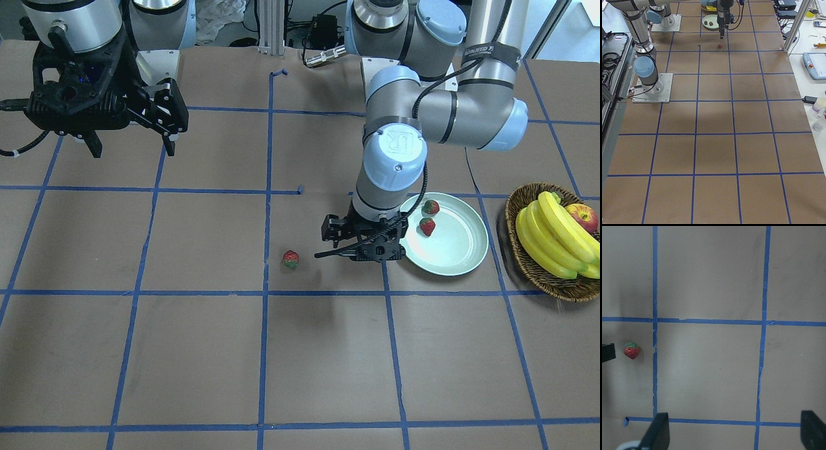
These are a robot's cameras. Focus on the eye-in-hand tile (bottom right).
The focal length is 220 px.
What's the length of the vector from the loose berry at (632, 350) to pixel (818, 407), in cm? Answer in a sentence.
Answer:
I'd say 43.8 cm.
Quick one: depth of the loose berry at (632, 350), in cm? Answer in a sentence.
Answer:
I'd say 46.8 cm.
i need the depth for pixel (760, 241)
Report lengths in cm. Tell me briefly.
Answer:
45.6 cm or so.
